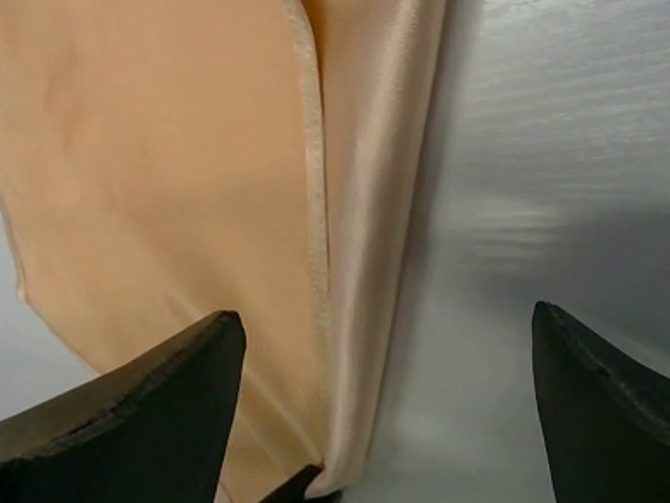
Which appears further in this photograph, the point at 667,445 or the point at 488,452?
the point at 488,452

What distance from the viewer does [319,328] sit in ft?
0.717

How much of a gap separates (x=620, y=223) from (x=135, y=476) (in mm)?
99

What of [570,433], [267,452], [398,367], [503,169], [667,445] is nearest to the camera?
[667,445]

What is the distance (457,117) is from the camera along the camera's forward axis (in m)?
0.150

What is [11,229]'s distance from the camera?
39.1 cm

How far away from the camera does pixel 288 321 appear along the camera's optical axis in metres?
0.230

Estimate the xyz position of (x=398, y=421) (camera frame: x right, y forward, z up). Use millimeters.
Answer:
(20, 213, -53)

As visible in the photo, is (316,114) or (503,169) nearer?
(503,169)

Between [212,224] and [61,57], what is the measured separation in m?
0.089

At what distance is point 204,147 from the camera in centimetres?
22.4

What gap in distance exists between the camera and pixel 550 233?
5.74 inches

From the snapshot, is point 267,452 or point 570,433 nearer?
point 570,433

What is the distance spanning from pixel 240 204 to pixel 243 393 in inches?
3.35

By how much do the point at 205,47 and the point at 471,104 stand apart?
9.2 cm

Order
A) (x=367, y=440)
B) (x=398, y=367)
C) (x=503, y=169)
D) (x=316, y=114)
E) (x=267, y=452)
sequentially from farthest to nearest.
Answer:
(x=267, y=452) → (x=367, y=440) → (x=398, y=367) → (x=316, y=114) → (x=503, y=169)

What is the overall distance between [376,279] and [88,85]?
0.459 ft

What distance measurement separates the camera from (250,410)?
0.270 meters

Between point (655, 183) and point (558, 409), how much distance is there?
47 mm

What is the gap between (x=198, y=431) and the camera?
121 millimetres

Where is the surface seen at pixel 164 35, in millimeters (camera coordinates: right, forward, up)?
(-52, 214, 67)

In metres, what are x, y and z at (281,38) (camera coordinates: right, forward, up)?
(-0.014, 0.178, 0.055)

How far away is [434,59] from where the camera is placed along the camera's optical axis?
0.147 m
